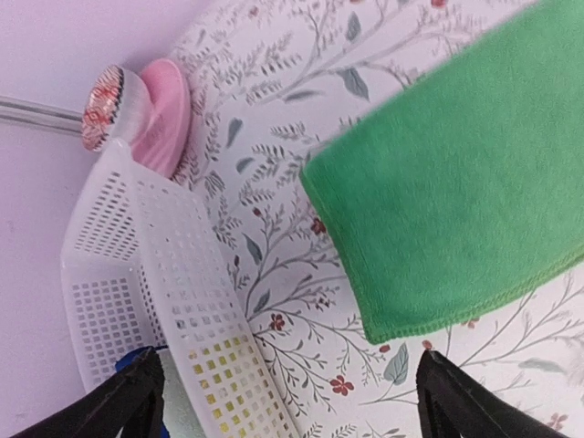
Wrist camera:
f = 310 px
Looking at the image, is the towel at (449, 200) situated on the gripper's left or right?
right
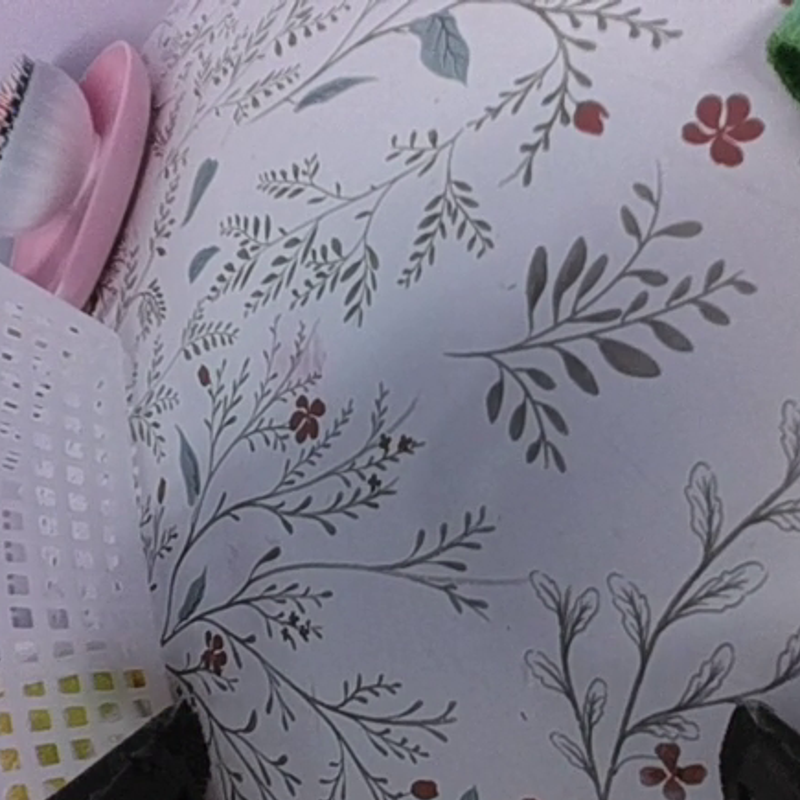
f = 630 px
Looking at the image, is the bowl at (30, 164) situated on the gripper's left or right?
left
